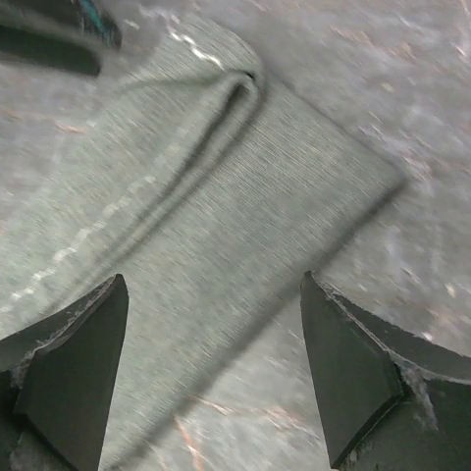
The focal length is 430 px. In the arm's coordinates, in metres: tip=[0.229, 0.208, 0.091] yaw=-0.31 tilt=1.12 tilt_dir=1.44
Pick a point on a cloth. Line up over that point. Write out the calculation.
Cloth: pixel (215, 186)
Where the gripper would land: (270, 298)
Error right in the image: about -0.031 m
Error up in the image: about 0.066 m
Image right, in the arm's axes = (cos(yaw), sin(yaw)) = (cos(-0.31), sin(-0.31)) = (0.952, -0.305)
Image up, in the arm's axes = (-sin(yaw), cos(yaw)) = (0.305, 0.952)
Move = error right * image right + error up * image up = -0.031 * (0.952, -0.305) + 0.066 * (0.305, 0.952) = (-0.009, 0.072) m
Goal = tip + move = (0.229, 0.208) + (-0.009, 0.072) = (0.220, 0.280) m
Length of the move = sqrt((-0.009)^2 + 0.072^2) = 0.073 m
Lined up to begin with (within 0.02 m)? 0.073 >= 0.02, so no
